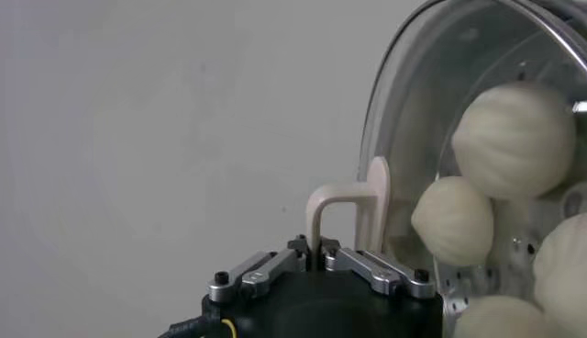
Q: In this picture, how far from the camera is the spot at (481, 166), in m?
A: Approximately 0.195 m
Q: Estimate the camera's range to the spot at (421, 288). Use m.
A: Approximately 0.152 m
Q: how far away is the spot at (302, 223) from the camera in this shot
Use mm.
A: Approximately 513 mm
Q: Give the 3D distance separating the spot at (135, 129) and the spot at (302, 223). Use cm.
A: Approximately 31.9 cm
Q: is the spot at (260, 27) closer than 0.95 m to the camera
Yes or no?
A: Yes
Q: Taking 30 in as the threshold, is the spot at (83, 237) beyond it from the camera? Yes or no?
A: No
